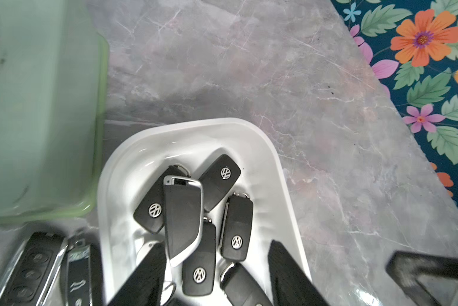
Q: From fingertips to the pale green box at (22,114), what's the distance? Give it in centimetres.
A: 13.0 centimetres
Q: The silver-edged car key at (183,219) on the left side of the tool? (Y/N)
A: Y
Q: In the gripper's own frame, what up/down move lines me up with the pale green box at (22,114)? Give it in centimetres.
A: Up: 4.9 centimetres
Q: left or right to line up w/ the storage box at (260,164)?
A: Right
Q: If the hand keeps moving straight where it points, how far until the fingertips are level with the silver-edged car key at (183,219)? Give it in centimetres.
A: 7.3 centimetres
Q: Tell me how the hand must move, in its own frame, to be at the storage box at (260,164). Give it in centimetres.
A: Right: 4.4 centimetres / down: 3.7 centimetres / forward: 12.5 centimetres
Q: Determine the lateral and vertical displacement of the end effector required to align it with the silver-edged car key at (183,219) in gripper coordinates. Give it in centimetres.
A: Left: 3.5 centimetres / down: 5.9 centimetres
